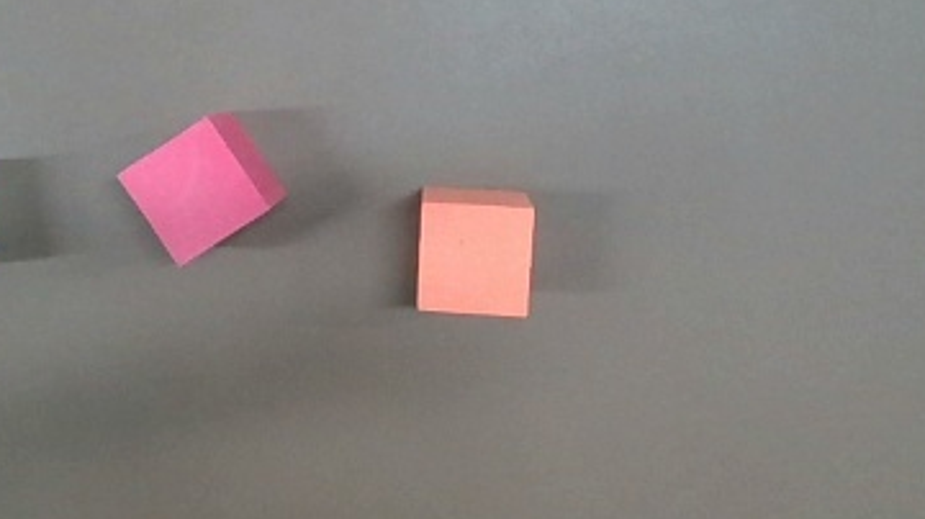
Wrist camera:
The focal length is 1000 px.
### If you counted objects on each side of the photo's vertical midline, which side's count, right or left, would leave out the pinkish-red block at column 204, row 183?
right

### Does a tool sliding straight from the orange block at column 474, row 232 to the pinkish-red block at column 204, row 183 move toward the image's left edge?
yes

